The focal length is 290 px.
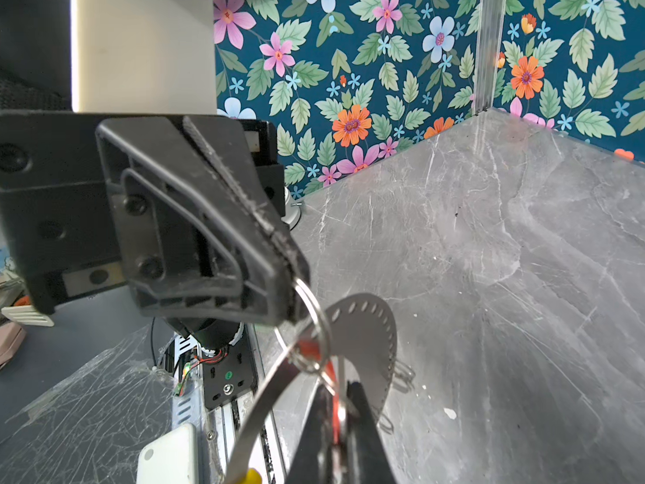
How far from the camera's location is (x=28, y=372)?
0.534 m

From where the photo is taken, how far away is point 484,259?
443 mm

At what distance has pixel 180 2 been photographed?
10.2cm

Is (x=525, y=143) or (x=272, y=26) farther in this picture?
(x=525, y=143)

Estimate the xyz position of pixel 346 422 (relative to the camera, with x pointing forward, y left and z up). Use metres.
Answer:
(0.077, -0.006, -0.043)

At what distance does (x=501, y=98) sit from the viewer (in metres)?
0.728

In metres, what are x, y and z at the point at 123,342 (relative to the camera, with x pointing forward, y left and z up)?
(0.520, 0.330, -0.157)

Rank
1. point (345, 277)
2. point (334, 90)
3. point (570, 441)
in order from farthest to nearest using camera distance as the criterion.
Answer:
1. point (334, 90)
2. point (345, 277)
3. point (570, 441)

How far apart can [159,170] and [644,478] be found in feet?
1.410

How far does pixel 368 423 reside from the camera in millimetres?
76

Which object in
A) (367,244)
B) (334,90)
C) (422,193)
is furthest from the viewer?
(334,90)

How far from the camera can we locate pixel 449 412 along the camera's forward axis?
32.9 cm

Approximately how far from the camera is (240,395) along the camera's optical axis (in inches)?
15.94

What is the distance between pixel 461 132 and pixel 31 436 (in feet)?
3.064

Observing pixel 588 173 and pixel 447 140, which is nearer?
pixel 588 173

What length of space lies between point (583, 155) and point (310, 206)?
54.5 cm

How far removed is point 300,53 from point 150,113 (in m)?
0.560

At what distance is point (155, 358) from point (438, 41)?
83.1 centimetres

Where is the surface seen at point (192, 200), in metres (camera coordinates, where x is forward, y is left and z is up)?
(0.077, 0.033, 0.010)

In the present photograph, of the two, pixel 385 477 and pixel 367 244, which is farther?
pixel 367 244

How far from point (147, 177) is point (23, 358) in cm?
70.0

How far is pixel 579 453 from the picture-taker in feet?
0.909

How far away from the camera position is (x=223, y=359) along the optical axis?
0.441 meters
